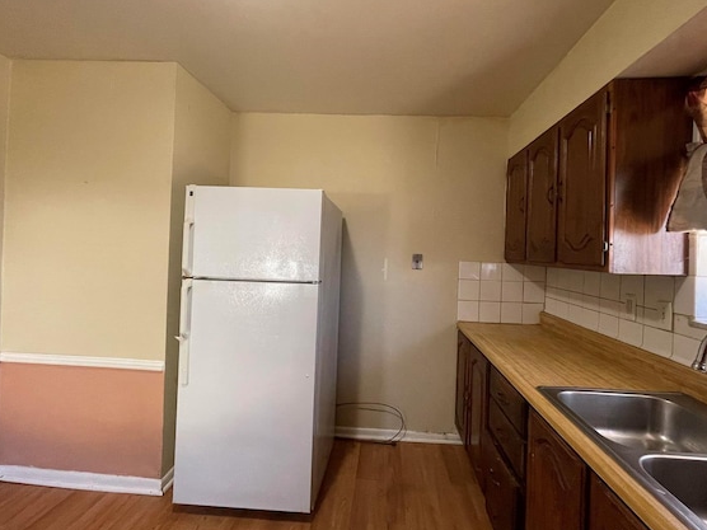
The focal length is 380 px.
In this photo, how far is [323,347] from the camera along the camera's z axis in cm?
215

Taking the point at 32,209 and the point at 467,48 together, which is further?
the point at 32,209

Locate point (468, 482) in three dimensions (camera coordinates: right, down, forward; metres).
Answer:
(0.71, 1.33, 2.35)

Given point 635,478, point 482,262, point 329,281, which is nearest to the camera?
point 635,478

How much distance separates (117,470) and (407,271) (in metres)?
2.15

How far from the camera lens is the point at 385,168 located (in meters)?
2.83

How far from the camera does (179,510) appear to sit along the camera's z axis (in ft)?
6.90

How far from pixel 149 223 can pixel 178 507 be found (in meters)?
1.55

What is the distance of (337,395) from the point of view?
2874 millimetres

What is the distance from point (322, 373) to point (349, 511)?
0.74 metres

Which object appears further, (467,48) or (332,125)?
(332,125)

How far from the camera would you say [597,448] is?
99 centimetres

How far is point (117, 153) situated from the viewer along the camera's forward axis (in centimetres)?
224

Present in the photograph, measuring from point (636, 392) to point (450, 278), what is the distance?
1.52 metres

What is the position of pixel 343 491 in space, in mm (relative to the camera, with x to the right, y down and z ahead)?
(-49, 1300, 2247)

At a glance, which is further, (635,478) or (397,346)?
(397,346)

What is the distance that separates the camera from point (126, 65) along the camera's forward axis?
2.22 m

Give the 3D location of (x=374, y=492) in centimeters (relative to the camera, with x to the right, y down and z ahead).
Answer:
(13, 131, 224)

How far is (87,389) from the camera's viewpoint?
2285 mm

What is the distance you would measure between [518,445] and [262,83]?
2.41 meters

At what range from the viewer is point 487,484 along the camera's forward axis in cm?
187

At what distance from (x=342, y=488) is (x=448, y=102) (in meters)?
2.52

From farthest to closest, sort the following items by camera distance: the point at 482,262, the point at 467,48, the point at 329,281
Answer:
1. the point at 482,262
2. the point at 329,281
3. the point at 467,48
